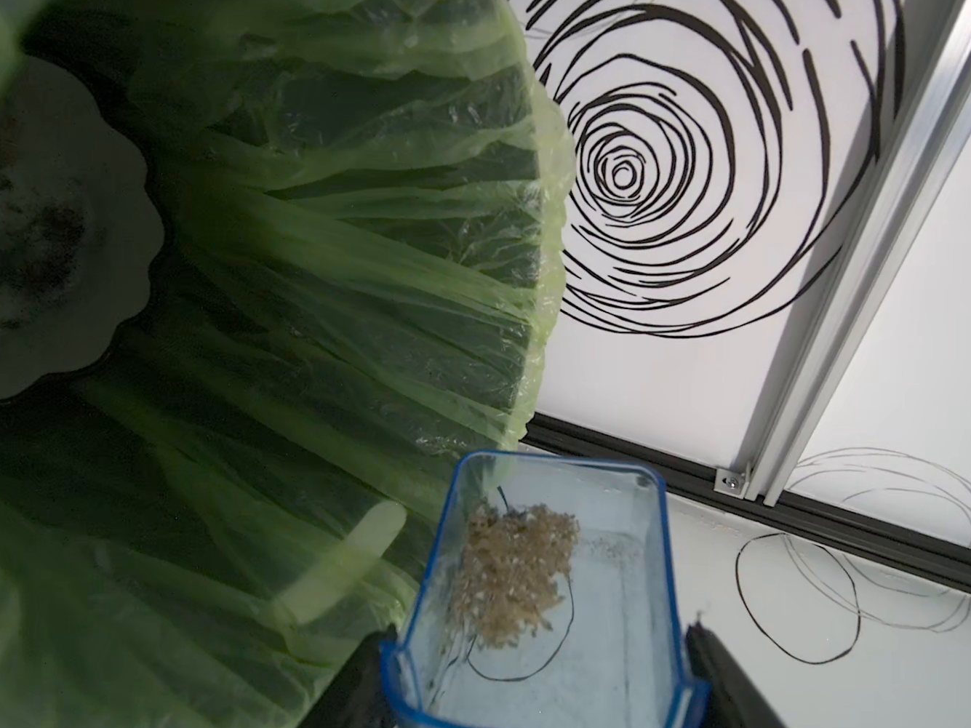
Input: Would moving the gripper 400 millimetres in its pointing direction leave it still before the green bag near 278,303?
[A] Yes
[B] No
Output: B
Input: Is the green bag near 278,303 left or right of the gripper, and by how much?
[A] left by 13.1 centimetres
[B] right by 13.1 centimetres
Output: A
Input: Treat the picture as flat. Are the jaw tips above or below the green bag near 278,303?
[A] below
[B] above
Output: A
